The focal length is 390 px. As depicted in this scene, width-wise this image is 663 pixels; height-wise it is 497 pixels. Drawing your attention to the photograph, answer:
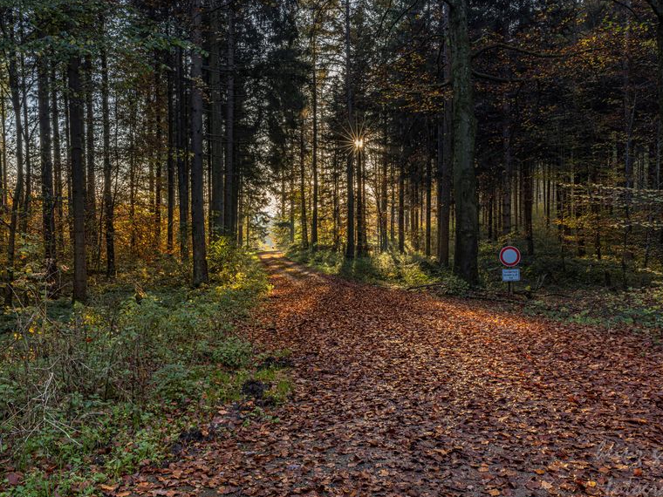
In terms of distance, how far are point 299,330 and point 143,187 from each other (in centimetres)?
1434

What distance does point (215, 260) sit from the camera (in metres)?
15.0

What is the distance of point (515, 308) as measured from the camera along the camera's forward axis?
10.3 meters

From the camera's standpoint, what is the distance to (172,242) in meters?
19.7

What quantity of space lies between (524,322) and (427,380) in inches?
161

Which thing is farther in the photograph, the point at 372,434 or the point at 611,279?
the point at 611,279

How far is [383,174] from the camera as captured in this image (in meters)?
32.0

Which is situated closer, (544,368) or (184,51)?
(544,368)

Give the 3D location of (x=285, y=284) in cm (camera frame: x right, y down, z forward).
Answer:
(-204, 157, 1678)

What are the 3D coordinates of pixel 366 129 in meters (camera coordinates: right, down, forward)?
(2.21, -7.69, 24.99)

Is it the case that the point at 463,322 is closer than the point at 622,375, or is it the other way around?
the point at 622,375

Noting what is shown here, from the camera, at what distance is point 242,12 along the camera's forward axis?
17.1 meters

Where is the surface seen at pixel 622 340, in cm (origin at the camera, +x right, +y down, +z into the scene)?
(499, 158, 700)

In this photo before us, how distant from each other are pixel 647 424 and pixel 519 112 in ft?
56.2

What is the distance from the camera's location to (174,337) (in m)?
6.75

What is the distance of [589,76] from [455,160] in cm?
782

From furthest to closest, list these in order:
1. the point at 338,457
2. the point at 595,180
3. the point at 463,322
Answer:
the point at 595,180 > the point at 463,322 > the point at 338,457

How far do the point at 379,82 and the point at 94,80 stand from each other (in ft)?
34.7

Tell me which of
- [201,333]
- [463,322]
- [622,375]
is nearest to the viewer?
[622,375]

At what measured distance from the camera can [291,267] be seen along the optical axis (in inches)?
992

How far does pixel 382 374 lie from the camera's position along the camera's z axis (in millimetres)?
5973

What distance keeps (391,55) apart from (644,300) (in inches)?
477

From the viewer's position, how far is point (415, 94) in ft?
52.9
